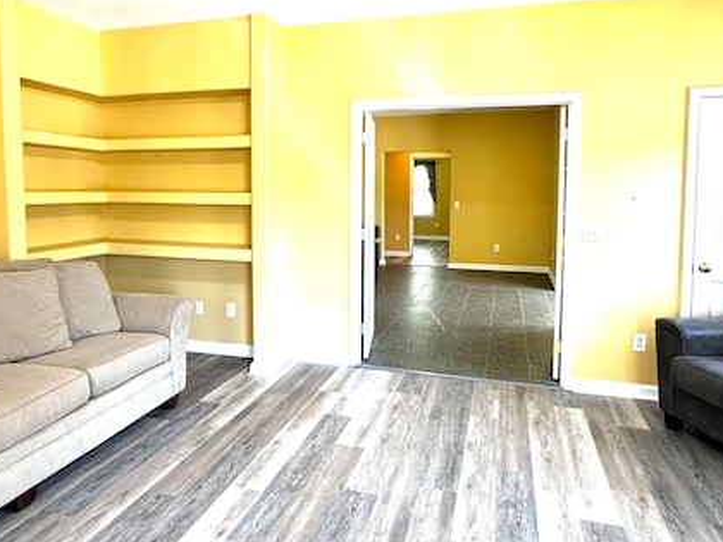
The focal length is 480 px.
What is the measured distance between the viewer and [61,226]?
3960 millimetres

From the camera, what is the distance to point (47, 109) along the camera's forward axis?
12.2ft

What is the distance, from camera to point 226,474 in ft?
8.50

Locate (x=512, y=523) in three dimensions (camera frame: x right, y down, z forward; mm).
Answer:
(655, 1084, 2243)

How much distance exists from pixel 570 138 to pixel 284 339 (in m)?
2.73

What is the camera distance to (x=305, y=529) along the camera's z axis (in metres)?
2.21

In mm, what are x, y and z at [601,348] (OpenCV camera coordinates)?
(1698, 527, 3494)

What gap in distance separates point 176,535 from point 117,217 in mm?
3076

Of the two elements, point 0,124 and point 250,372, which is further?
point 250,372

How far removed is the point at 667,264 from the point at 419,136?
6.04m

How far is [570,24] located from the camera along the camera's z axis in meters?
3.17

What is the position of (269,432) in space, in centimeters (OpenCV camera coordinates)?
(-55, 95, 301)

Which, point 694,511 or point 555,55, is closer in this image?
point 694,511

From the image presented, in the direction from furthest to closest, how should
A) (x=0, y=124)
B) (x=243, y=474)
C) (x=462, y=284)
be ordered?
(x=462, y=284) > (x=0, y=124) > (x=243, y=474)

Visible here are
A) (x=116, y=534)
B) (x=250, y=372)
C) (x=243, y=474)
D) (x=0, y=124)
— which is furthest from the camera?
(x=250, y=372)

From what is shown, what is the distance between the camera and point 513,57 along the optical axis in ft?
10.8

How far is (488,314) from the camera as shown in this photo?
5.70 m

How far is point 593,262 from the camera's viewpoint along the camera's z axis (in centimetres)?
341

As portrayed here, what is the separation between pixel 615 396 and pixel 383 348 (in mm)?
1878

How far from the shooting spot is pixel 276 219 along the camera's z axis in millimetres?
3843

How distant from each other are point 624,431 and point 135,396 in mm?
2898

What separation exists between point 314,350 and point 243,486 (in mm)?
1691

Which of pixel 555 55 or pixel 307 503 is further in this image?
pixel 555 55
